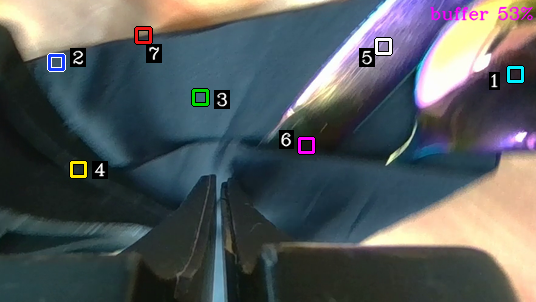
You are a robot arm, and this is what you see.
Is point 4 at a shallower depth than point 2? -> Yes.
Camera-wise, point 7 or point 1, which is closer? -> Point 1.
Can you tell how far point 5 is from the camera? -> 10.8 centimetres.
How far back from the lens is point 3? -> 14.0 centimetres.
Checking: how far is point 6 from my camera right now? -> 13.3 centimetres.
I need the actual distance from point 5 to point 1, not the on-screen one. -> 3.0 centimetres.
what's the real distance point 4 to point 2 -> 6.8 centimetres.
